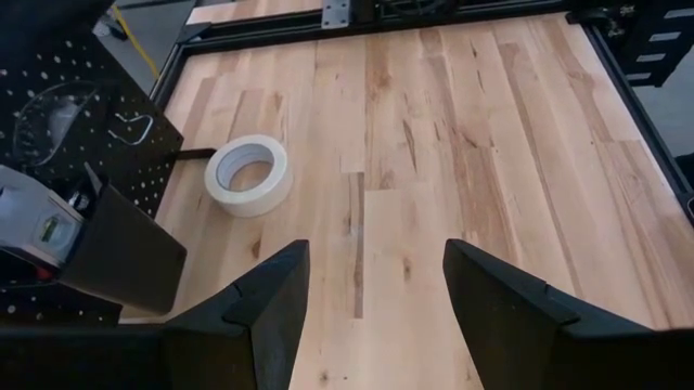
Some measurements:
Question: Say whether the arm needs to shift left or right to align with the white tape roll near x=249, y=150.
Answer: left

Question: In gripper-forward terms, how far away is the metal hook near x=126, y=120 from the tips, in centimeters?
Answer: 33.8 cm

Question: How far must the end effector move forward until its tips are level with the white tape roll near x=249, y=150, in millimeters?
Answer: 398 mm

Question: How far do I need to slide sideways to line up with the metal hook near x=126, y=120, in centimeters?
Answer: left by 28.6 cm

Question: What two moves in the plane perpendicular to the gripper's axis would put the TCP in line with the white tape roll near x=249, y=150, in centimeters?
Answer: left by 15.4 cm, down by 5.0 cm

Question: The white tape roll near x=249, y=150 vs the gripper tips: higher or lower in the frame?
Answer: higher

